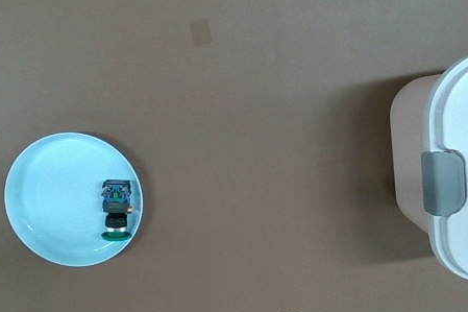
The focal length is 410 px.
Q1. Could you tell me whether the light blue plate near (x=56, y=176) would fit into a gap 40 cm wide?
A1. yes

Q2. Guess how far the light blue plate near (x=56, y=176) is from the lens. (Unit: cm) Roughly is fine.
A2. Approximately 55 cm.

